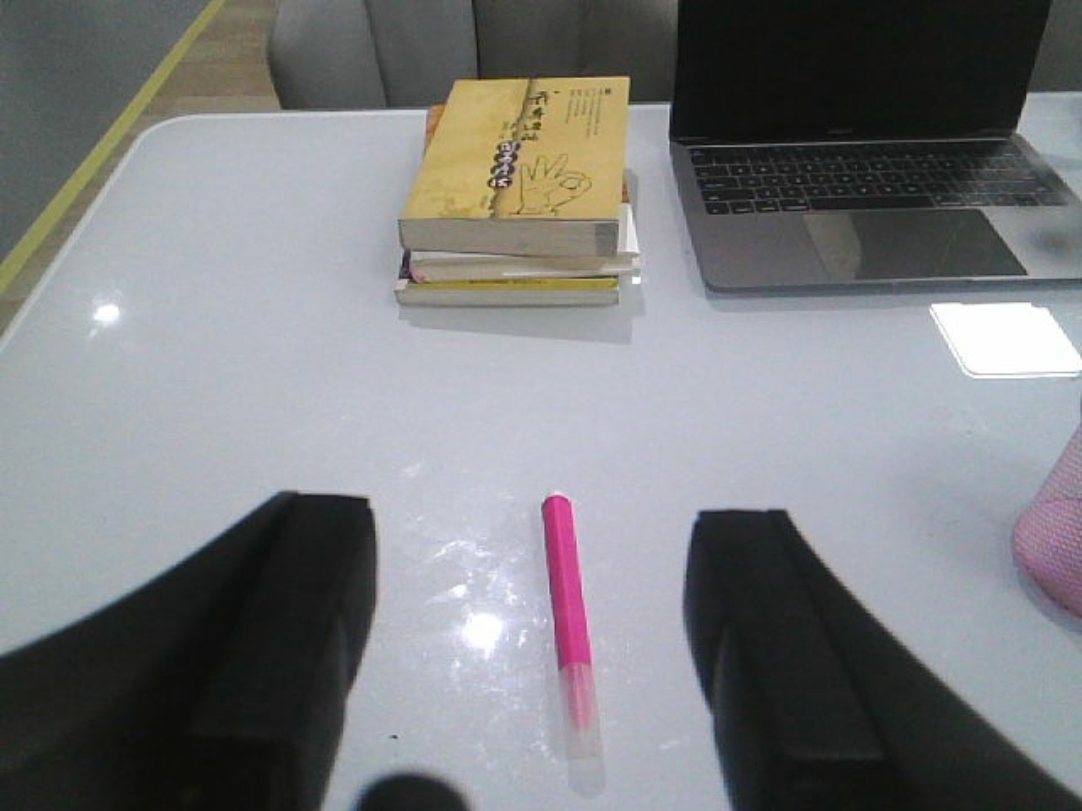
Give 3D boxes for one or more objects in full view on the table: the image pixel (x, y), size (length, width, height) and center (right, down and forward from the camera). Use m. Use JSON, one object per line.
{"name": "pink pen", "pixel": [572, 639], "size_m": [0.120, 0.016, 0.017], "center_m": [0.013, 0.099, 0.397]}

